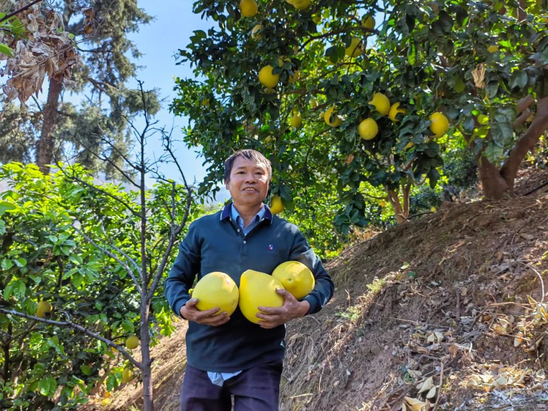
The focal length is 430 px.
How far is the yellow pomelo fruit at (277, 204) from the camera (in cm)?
355.1
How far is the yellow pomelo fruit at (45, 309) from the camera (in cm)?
376.8
